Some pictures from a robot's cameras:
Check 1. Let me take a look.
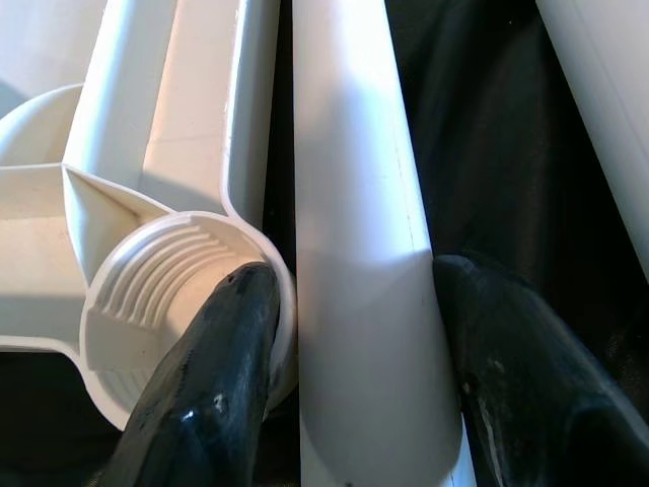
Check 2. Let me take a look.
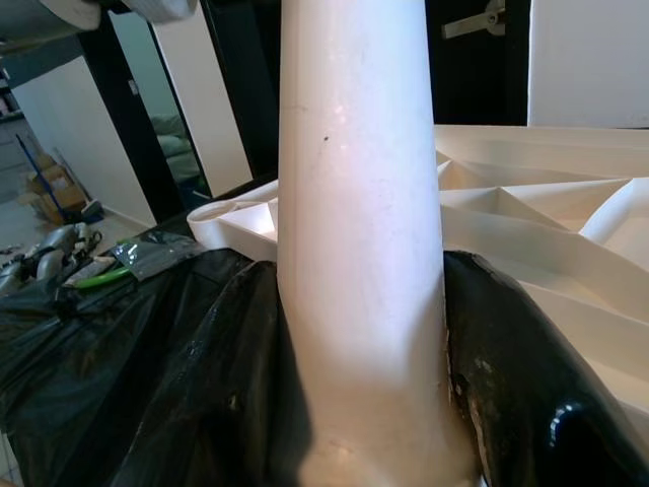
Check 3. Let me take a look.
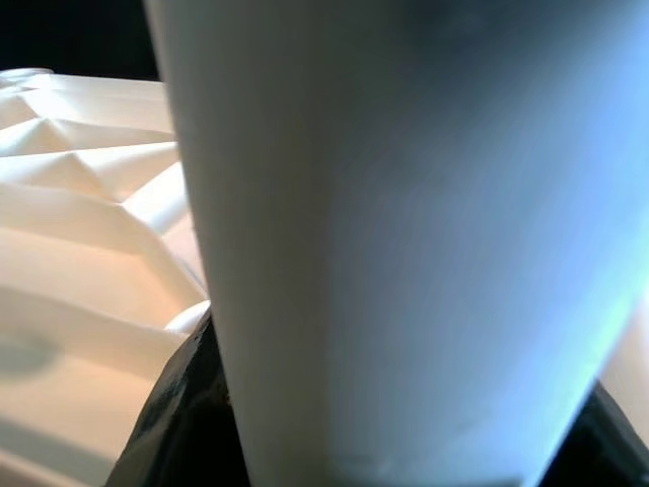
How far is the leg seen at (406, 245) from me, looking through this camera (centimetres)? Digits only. 4.9
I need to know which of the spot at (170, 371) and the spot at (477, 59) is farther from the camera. spot at (170, 371)
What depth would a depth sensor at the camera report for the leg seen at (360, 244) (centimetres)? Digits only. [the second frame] 7.2
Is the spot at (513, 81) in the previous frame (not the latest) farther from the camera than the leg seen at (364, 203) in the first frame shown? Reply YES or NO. YES
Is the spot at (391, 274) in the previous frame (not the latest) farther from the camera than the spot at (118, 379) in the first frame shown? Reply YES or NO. NO
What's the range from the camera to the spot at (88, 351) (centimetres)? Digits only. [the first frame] 9.0
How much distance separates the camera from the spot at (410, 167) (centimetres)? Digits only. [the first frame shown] 10.8
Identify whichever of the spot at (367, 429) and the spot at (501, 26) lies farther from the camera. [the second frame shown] spot at (501, 26)
